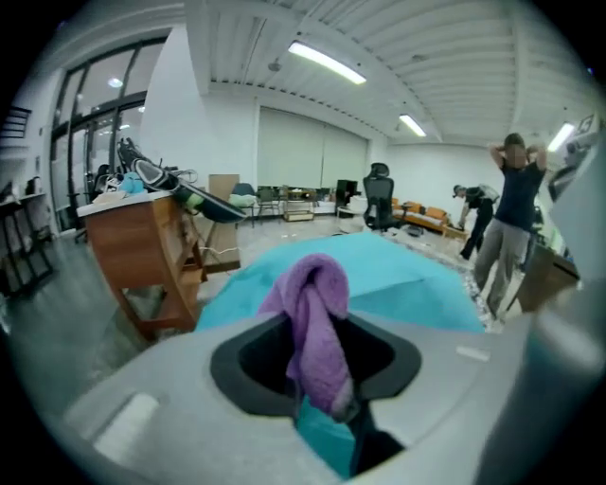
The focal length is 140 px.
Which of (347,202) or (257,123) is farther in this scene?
(347,202)

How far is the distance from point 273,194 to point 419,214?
164.31 inches

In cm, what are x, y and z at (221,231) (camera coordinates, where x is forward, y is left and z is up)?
(192.6, 131.6, 11.3)

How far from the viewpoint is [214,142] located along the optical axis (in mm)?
2139

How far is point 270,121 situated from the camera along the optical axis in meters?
2.587

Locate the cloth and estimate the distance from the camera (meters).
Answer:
(317, 314), 0.076 meters

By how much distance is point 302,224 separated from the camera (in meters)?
2.999

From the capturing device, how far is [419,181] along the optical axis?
368.4cm

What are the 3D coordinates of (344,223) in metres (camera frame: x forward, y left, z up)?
(2.533, -0.624, 0.292)

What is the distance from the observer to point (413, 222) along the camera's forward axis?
372.7 centimetres

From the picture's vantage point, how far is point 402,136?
366.5 cm

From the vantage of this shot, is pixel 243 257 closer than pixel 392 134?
Yes

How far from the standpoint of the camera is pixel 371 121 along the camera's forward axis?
3.238m

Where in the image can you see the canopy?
[407, 283]

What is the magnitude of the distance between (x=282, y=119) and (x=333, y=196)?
7.959 ft

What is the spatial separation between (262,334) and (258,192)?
310.3cm

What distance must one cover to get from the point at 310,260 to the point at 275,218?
330.9 centimetres

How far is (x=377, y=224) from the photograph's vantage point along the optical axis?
1.804 meters
